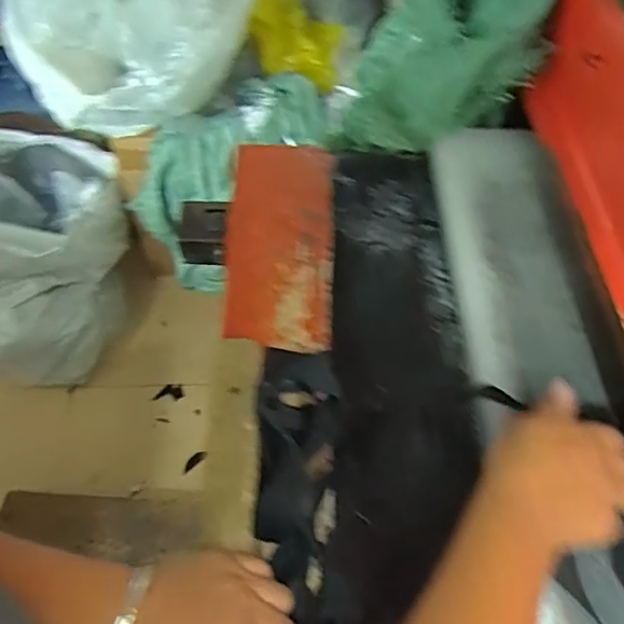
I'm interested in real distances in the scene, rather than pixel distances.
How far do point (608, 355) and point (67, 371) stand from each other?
4.363ft

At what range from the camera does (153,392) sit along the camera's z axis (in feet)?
5.394

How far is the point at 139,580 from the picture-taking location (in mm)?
392

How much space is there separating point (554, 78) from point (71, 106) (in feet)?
2.572

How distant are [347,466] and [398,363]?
0.120 m

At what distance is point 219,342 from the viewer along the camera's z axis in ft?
6.149

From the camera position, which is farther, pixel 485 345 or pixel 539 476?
pixel 485 345

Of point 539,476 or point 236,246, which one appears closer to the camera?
point 539,476

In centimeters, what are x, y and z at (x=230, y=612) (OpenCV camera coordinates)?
(-5.0, 18.7, 38.3)

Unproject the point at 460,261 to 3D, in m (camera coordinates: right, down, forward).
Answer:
(0.162, -0.055, 0.643)

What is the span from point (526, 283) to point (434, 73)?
0.951 ft

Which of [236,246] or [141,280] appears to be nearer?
[236,246]

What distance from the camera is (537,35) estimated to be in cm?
65.8

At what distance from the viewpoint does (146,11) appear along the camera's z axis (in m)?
1.047

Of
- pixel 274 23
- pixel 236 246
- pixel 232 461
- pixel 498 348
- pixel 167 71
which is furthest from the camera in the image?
pixel 274 23

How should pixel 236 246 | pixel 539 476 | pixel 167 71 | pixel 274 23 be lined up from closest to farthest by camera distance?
pixel 539 476 → pixel 236 246 → pixel 167 71 → pixel 274 23

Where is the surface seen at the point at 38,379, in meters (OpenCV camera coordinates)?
(-0.662, 0.166, 1.535)

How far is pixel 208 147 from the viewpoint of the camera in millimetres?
1343

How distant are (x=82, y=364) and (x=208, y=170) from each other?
58.8 centimetres

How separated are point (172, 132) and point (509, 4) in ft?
2.638

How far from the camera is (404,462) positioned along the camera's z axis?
0.521 metres

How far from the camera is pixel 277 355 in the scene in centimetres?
56.6

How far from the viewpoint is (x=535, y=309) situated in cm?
58.7
